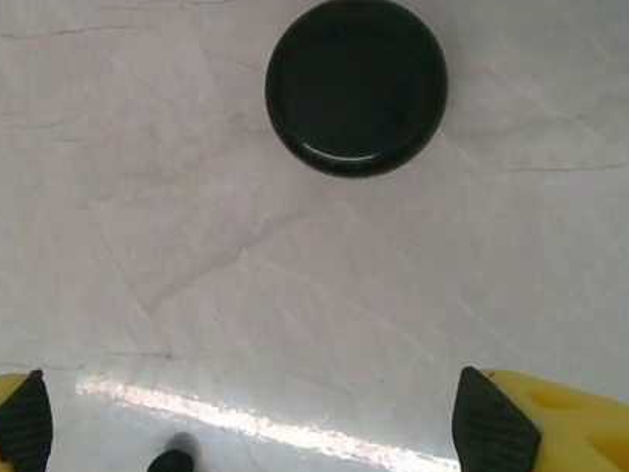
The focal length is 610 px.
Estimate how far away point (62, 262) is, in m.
0.216
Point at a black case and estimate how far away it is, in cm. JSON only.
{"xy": [356, 84], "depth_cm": 15.8}
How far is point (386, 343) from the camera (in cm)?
18.3
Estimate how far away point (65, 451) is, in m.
0.224
